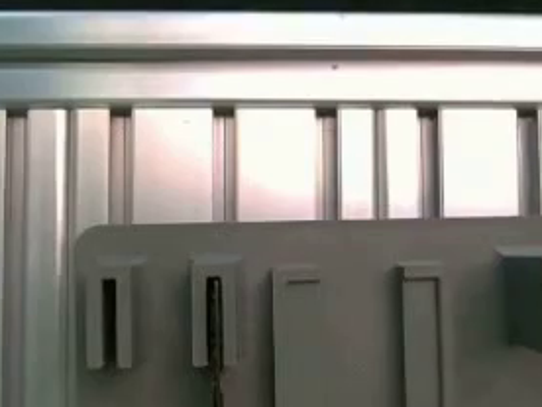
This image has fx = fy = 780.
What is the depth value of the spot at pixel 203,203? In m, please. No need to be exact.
I'd say 0.30m.
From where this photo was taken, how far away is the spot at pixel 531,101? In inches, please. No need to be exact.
I'd say 12in.
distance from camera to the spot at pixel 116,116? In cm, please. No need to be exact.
The depth is 30cm.
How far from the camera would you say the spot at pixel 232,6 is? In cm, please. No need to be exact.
The camera is 111cm from the spot at pixel 232,6.
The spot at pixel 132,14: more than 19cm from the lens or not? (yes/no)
yes
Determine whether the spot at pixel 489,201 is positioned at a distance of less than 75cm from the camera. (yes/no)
yes
